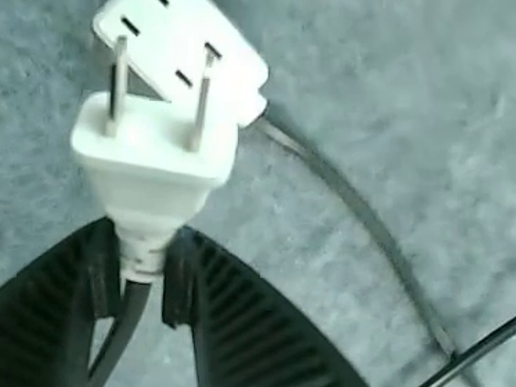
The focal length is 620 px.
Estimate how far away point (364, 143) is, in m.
0.205
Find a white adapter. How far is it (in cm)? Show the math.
Pixel: (169, 22)
Edges: (152, 89), (224, 17)
Size in the image = √((224 − 152)² + (89 − 17)²) = 102 px
Real size ≈ 3.0 cm
Distance = focal length × real size / size in the image = 620 × 3.0 / 102 = 18.2 cm
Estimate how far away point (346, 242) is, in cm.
21.2
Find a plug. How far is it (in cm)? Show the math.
Pixel: (154, 158)
Edges: (77, 118), (212, 189)
Size in the image = √((212 − 77)² + (189 − 118)²) = 153 px
Real size ≈ 2.2 cm
Distance = focal length × real size / size in the image = 620 × 2.2 / 153 = 8.9 cm
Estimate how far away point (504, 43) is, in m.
0.201
